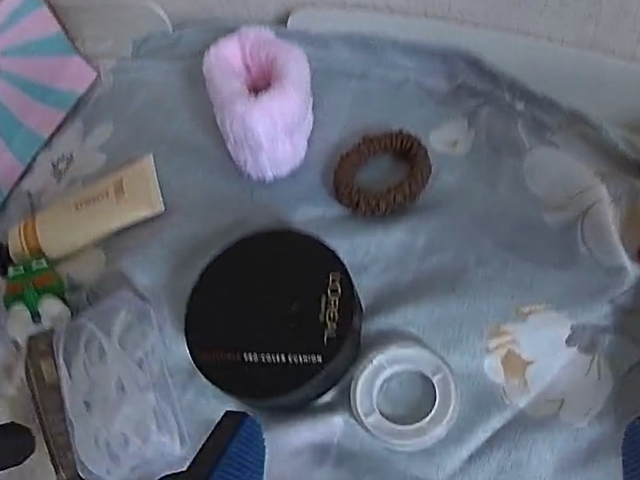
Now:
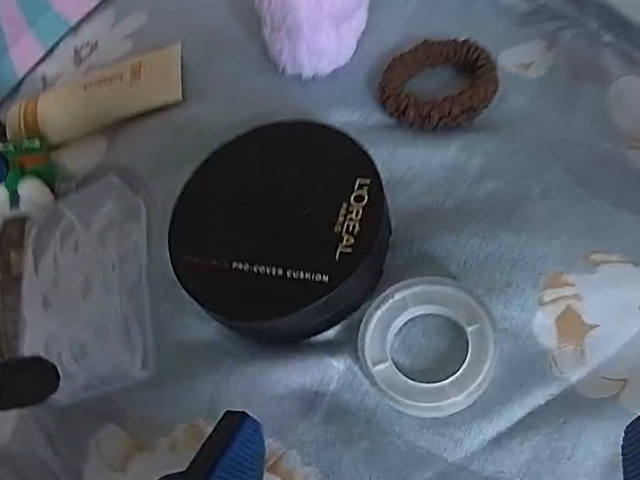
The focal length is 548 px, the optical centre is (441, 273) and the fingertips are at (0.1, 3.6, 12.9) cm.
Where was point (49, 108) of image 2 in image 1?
[46, 228]
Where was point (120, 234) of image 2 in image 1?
[137, 336]
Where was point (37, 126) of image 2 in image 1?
[38, 246]
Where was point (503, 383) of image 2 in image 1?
[468, 415]
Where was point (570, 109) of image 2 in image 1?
[494, 182]
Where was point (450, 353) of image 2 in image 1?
[423, 399]
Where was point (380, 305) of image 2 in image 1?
[363, 369]
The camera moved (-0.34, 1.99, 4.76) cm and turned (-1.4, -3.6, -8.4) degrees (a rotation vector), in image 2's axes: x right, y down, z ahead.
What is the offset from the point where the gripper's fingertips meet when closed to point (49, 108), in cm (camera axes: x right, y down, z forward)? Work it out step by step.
In image 1: (46, 228)
Lens distortion: too large to triangulate
Estimated depth: about 20.7 cm
Right of the camera: about -19.0 cm
Down from the camera: about -8.0 cm
From the fingertips = (right, down, depth) - fingertips = (-19.0, -8.0, 20.7) - (0.1, 3.6, 12.9) = (-19.1, -11.6, 7.8) cm
Between the fingers? no
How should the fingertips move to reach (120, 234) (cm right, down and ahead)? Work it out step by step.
In image 1: (137, 336)
Lens distortion: noticeable, but triangulation still works here
Without the rotation = (137, 336) rotated by (1.4, 3.6, 8.4) degrees = (176, 280)
Shift in x = 176 - 120 = 56 px
Pixels from centre = 176 - 441 = -265 px
Depth = (focal length * move right - pixels from centre * move ahead) / shift = (548 * (-0.34) - (-265) * 4.76) / 56 = (-186.32 - (-1261.4)) / 56 = 1075.08 / 56 = 19.2 cm
Right of the camera: about -12.9 cm
Down from the camera: about -1.5 cm
From the fingertips = (right, down, depth) - fingertips = (-12.9, -1.5, 19.2) - (0.1, 3.6, 12.9) = (-13.0, -5.1, 6.3) cm
Between the fingers? no
